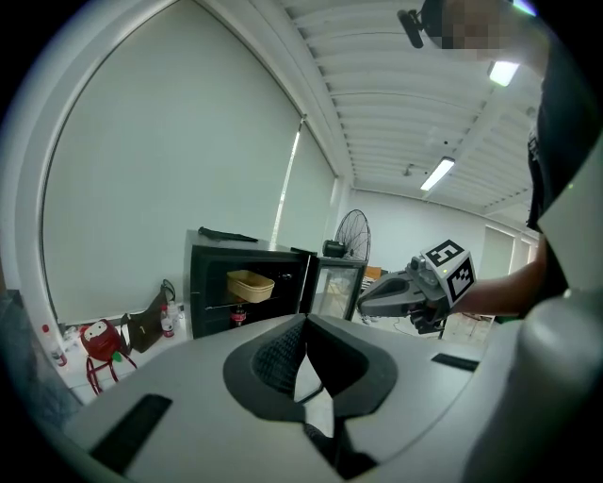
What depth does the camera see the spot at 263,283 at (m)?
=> 0.52 metres
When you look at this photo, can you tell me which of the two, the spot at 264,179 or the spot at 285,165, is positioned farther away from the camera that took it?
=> the spot at 285,165
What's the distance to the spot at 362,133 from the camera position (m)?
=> 2.04 metres
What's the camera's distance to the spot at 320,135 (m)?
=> 1.95 metres
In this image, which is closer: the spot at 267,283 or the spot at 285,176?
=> the spot at 267,283
